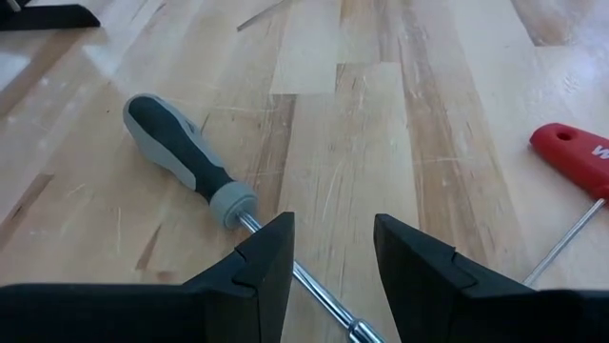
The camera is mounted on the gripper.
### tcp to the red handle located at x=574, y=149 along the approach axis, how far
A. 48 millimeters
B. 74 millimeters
A

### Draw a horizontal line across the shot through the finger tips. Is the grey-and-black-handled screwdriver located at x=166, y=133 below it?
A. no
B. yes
A

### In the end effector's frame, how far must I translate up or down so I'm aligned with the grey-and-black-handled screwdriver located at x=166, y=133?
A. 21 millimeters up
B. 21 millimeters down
A

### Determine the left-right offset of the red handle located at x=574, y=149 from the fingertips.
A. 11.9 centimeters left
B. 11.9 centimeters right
B

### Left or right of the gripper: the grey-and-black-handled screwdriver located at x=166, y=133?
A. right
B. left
B

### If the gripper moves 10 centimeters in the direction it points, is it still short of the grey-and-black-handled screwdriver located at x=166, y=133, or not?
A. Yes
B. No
B

